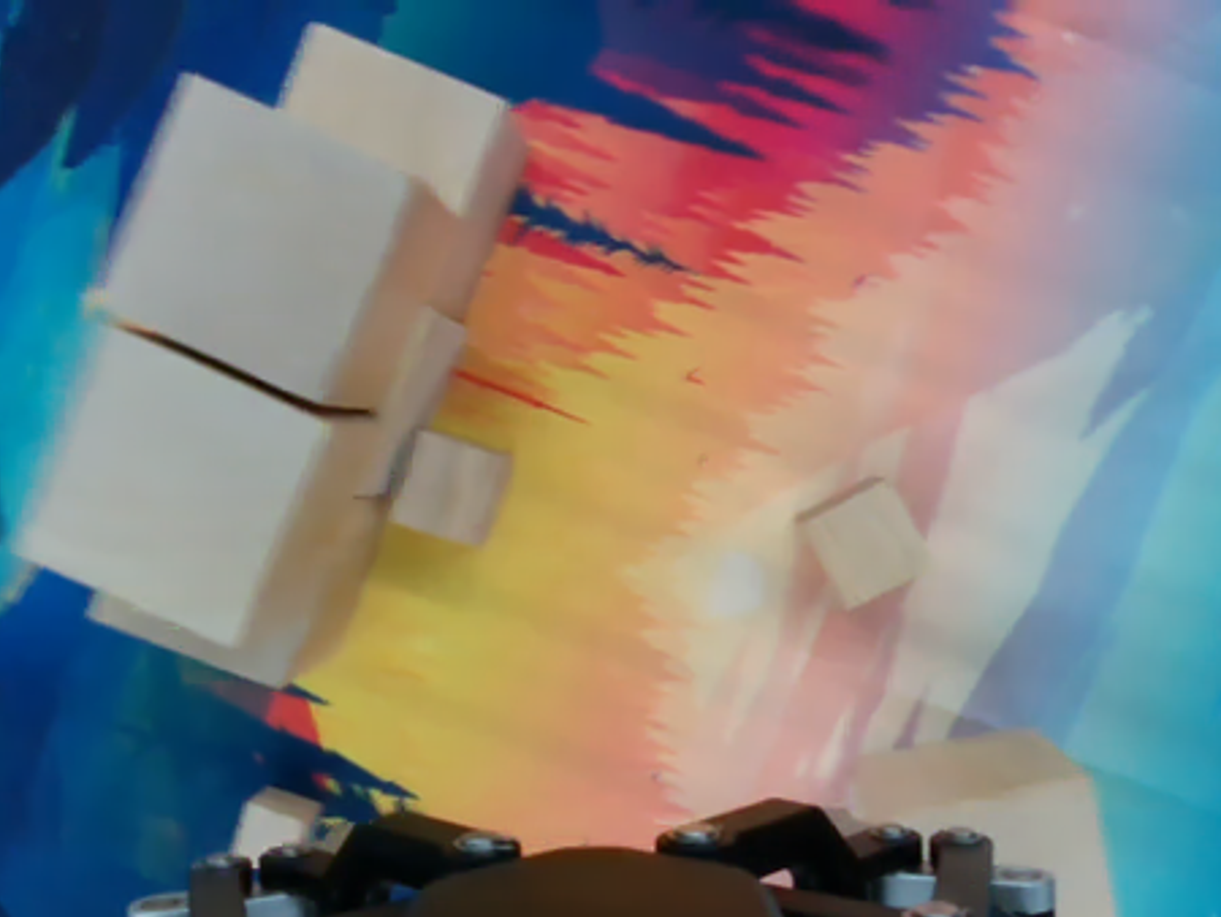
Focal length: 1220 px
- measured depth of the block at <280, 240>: 289 mm
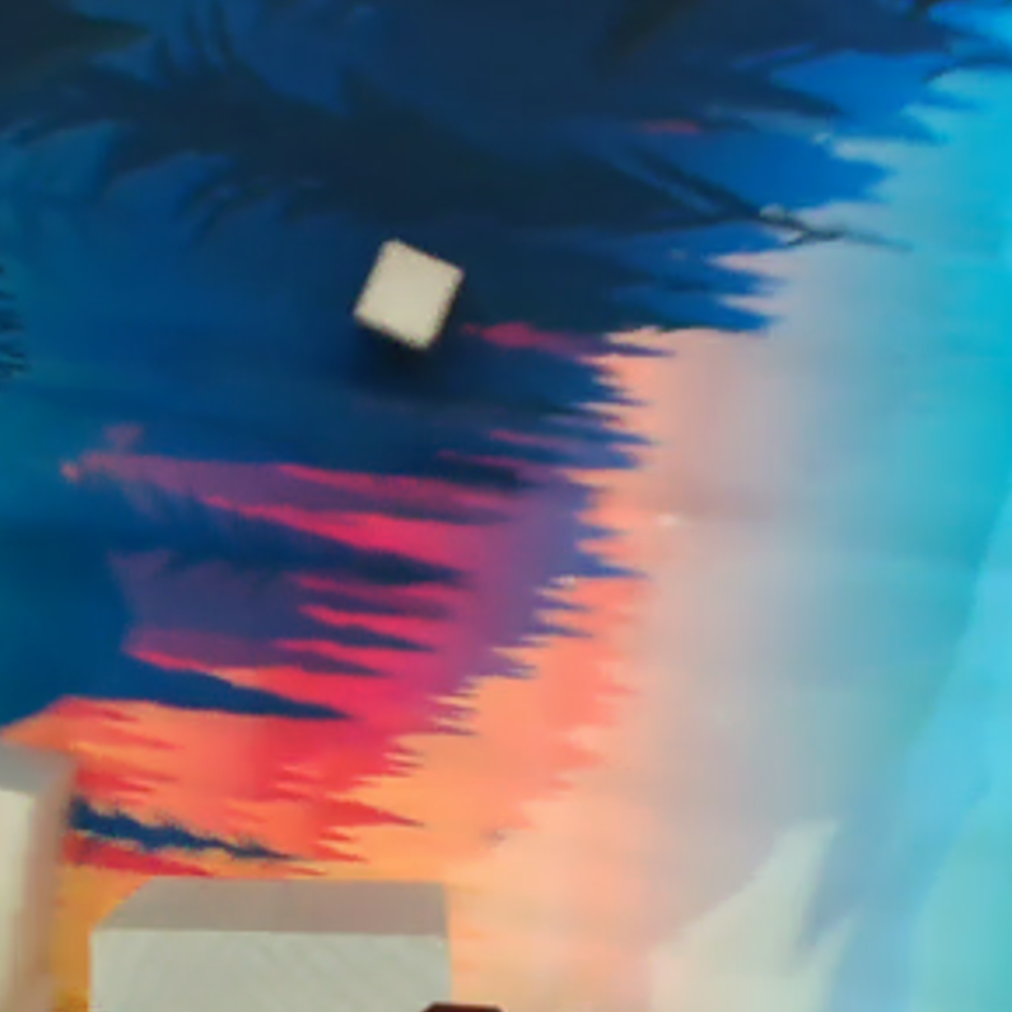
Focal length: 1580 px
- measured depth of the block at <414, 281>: 404 mm
